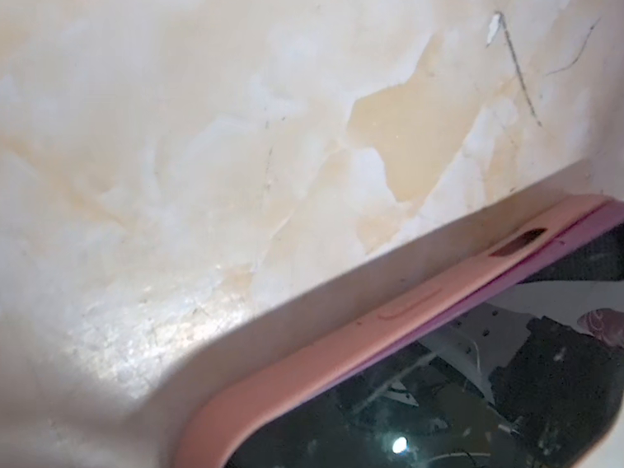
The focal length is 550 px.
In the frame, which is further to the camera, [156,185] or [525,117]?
[525,117]

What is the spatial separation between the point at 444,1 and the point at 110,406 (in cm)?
10.1

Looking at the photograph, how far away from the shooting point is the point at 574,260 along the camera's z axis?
154mm

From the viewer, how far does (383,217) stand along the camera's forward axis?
12.3cm

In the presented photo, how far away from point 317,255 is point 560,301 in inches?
2.93

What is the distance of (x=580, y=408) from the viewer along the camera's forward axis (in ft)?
0.574

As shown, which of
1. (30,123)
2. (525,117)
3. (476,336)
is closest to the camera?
(30,123)

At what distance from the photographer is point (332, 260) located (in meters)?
0.114

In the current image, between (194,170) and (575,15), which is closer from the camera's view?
(194,170)

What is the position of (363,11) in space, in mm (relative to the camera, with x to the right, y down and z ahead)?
(9, -39, 109)

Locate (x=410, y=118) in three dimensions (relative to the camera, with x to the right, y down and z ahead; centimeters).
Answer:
(1.9, -2.3, 12.3)

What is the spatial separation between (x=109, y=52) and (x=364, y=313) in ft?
0.245

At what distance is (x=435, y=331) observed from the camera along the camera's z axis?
12.2 cm

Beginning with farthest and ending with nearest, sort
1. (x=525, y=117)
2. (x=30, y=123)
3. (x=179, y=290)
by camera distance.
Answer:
1. (x=525, y=117)
2. (x=179, y=290)
3. (x=30, y=123)

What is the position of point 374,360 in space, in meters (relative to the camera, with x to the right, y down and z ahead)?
(0.011, 0.023, 0.110)

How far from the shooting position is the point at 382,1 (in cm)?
11.2

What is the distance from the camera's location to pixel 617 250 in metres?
0.167

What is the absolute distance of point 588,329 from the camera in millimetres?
168

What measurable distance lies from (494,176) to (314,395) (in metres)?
0.076

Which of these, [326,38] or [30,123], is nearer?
[30,123]

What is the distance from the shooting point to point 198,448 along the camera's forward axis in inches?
3.62

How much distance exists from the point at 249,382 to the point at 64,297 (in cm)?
3.9

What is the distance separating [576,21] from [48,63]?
14.1cm
